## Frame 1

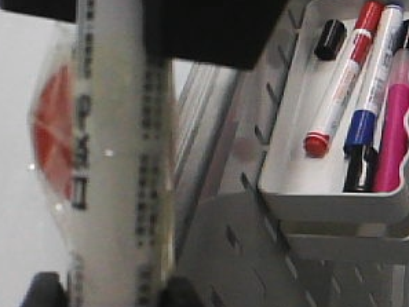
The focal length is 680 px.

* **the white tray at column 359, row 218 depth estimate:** 43.0 cm
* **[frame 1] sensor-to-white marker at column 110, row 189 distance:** 10.1 cm
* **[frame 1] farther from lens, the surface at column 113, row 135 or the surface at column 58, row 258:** The surface at column 58, row 258
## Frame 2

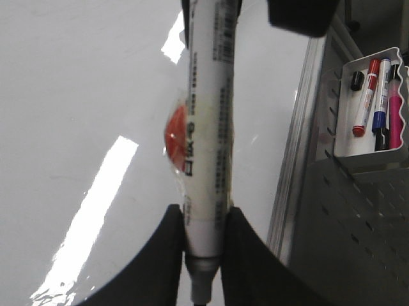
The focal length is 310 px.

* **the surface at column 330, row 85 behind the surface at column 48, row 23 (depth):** 10.7 cm
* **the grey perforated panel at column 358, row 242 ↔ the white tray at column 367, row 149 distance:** 12.6 cm
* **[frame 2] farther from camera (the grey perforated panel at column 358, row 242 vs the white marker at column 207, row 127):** The grey perforated panel
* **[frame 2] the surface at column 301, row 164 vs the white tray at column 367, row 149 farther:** The white tray at column 367, row 149
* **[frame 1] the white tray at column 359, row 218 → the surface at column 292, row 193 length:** 4.2 cm
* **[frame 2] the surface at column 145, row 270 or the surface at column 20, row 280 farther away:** The surface at column 20, row 280
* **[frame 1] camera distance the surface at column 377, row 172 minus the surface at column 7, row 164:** 19.1 cm
